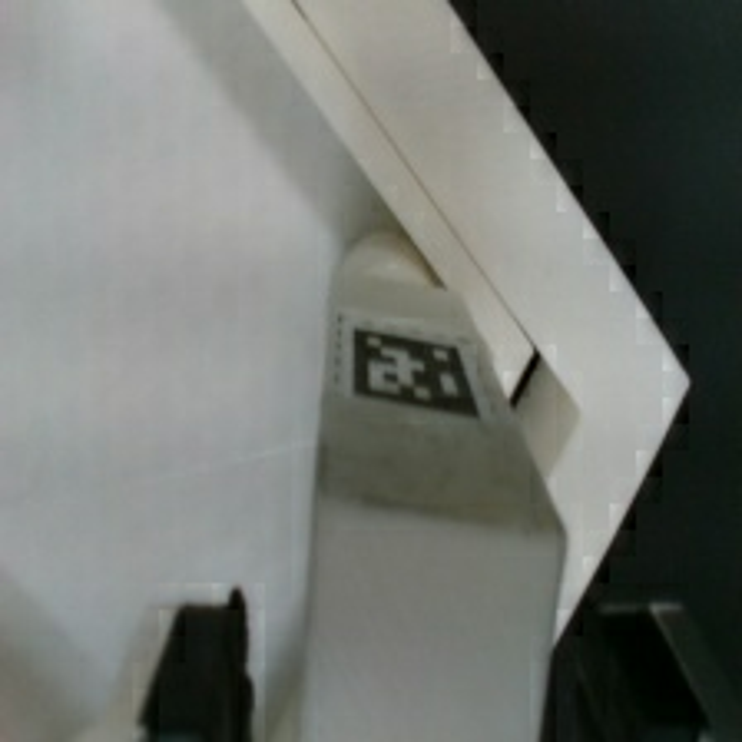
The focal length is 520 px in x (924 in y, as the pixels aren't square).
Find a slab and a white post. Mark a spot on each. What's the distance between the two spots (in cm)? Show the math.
Slab: pixel (134, 299), depth ≈ 14.9 cm
White post: pixel (425, 548), depth ≈ 6.0 cm
Offset across the image ≈ 7.8 cm
Depth offset = 14.9 − 6.0 = 8.9 cm
Straight-line distance = √(offset across the image² + depth offset²) = √(7.8² + 8.9²) = 11.8 cm
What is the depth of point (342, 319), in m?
0.101
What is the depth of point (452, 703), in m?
0.063
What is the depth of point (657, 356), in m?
0.128
